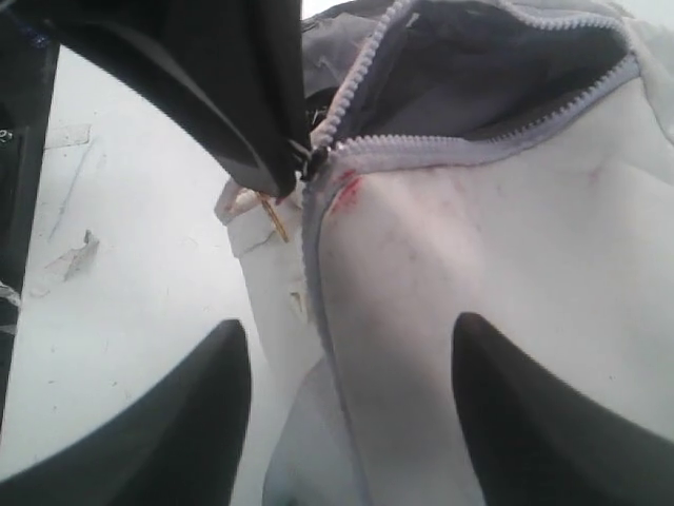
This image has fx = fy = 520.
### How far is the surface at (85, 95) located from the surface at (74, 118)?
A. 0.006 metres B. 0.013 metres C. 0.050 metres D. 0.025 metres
D

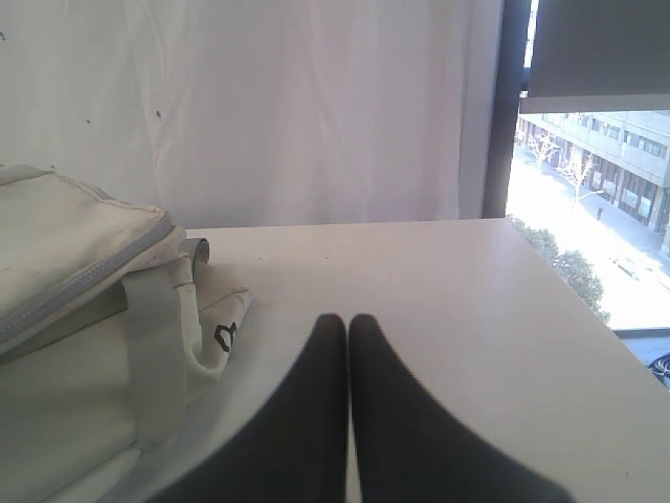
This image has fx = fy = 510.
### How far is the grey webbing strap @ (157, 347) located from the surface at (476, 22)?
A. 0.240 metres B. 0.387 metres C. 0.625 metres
C

